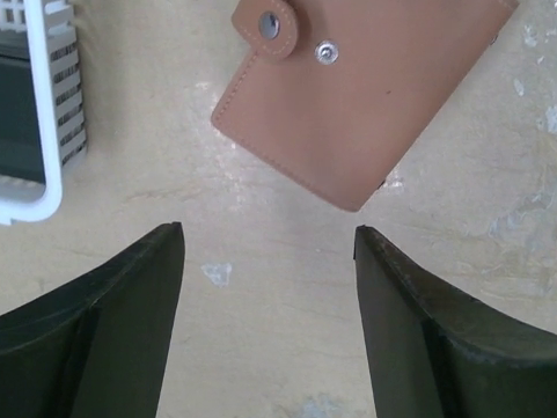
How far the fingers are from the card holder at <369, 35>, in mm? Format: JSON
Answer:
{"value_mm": 87}
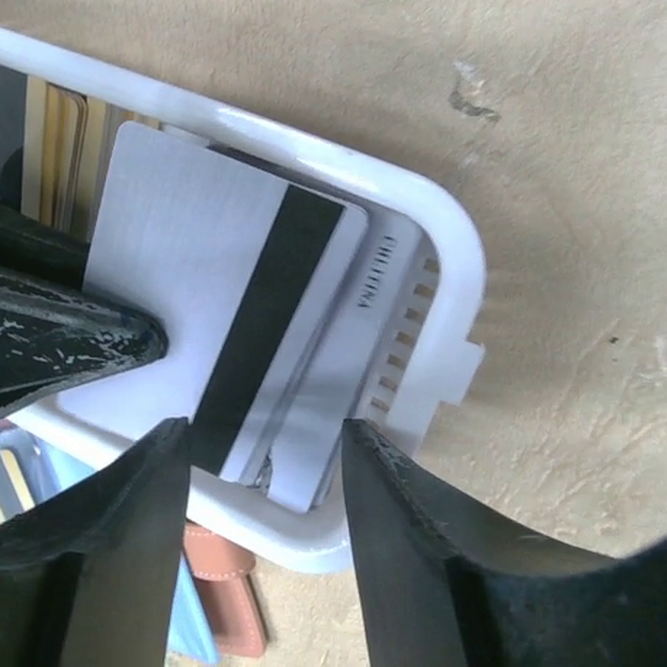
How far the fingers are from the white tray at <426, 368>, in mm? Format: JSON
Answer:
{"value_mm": 41}
